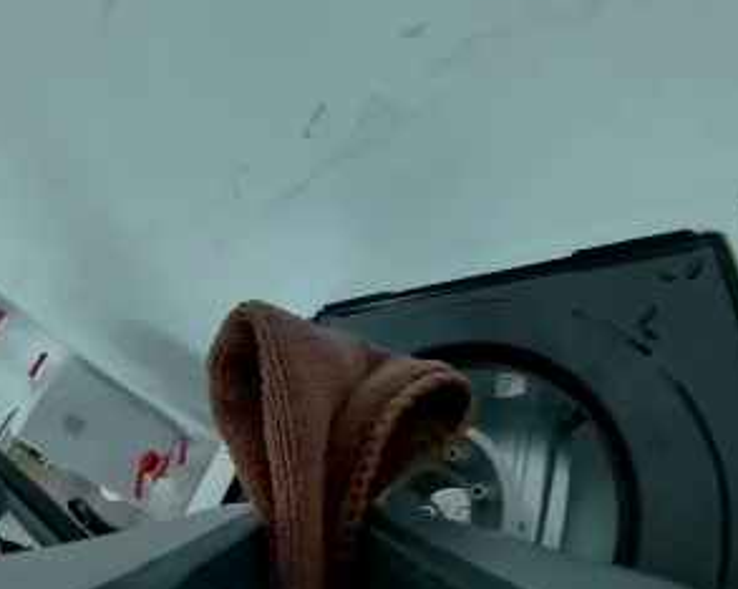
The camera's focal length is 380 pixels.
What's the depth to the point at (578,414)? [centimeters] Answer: 11.8 centimeters.
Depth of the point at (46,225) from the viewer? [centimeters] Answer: 38.3 centimeters.
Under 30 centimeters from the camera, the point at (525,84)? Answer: Yep.
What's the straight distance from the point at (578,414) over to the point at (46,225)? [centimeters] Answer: 56.5 centimeters.
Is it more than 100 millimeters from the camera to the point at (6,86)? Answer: Yep.
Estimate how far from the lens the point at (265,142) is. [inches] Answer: 8.5 inches.
